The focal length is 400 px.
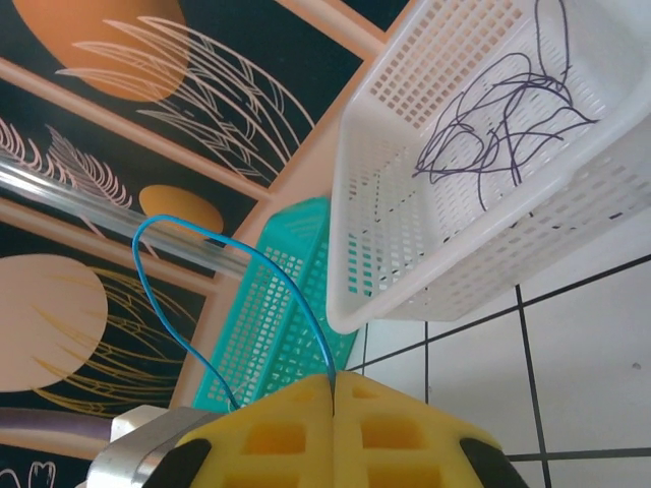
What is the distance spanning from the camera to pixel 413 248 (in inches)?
15.68

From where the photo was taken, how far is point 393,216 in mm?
420

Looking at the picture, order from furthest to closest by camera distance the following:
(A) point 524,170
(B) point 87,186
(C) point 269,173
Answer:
(B) point 87,186
(C) point 269,173
(A) point 524,170

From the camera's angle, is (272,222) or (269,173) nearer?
(272,222)

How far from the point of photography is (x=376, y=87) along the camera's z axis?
49.6 centimetres

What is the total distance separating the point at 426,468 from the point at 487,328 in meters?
0.28

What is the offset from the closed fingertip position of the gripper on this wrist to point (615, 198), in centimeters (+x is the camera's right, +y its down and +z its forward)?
(15.9, -6.2, 12.7)

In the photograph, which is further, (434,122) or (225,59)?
(225,59)

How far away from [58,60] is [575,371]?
2.359 feet

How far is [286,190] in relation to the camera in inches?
28.94

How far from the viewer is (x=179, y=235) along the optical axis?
896mm

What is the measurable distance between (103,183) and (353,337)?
2.032 ft

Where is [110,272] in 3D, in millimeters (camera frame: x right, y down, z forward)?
(-439, 51, 817)

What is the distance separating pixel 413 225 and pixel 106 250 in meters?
0.69

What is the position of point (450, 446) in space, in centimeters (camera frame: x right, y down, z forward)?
(1.9, 3.0, 6.1)

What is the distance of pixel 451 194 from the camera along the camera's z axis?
41.6cm

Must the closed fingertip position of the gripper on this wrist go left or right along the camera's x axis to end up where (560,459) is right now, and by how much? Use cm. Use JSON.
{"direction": "right", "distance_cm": 13.3}

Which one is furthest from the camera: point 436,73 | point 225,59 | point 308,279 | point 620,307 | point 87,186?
point 87,186

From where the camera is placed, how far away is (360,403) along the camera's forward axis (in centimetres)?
7.5

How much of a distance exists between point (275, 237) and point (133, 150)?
1.004ft

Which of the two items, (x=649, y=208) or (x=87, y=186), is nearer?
(x=649, y=208)

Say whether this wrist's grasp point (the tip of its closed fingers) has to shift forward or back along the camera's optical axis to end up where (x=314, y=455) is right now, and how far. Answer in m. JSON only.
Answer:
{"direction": "back", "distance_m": 0.034}

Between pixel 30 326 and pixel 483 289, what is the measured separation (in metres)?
0.77

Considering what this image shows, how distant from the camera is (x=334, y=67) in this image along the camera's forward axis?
0.52 metres

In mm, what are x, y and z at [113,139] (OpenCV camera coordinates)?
(-366, -187, 689)

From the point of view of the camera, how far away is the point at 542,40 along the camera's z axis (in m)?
0.37

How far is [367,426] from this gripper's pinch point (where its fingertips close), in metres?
0.03
